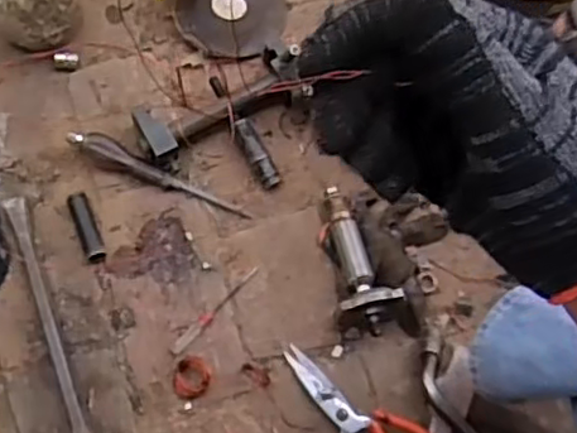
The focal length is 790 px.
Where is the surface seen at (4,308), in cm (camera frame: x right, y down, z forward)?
(-28.5, 9.2, 77.7)

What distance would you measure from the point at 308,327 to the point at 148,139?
251 millimetres

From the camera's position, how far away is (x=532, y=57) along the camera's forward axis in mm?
270

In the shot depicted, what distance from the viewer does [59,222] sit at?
2.634 feet

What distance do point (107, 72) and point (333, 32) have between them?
2.045ft

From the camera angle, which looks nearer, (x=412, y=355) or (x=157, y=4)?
(x=412, y=355)

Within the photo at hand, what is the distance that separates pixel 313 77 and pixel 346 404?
1.818 feet

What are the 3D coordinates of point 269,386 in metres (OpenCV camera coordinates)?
(-0.019, 0.169, 0.778)

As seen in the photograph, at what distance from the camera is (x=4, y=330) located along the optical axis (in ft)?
2.526

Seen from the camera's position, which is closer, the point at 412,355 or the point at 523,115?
the point at 523,115

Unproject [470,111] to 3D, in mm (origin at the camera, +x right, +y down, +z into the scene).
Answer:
(58, -33, 255)

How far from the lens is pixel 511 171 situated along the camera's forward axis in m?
0.256

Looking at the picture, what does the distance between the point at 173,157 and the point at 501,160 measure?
23.37 inches

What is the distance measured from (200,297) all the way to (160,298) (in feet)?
0.130

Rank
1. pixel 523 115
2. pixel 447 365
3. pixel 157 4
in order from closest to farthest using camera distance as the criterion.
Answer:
pixel 523 115 → pixel 447 365 → pixel 157 4

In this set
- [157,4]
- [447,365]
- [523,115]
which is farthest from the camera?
[157,4]

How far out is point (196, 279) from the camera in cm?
80.5

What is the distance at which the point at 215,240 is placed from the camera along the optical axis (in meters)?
0.816

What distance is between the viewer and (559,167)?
0.252 m

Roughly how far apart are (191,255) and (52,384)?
0.612 ft

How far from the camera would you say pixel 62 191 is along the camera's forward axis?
0.815 metres

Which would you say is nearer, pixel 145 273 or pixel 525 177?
pixel 525 177

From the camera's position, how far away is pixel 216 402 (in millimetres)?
778
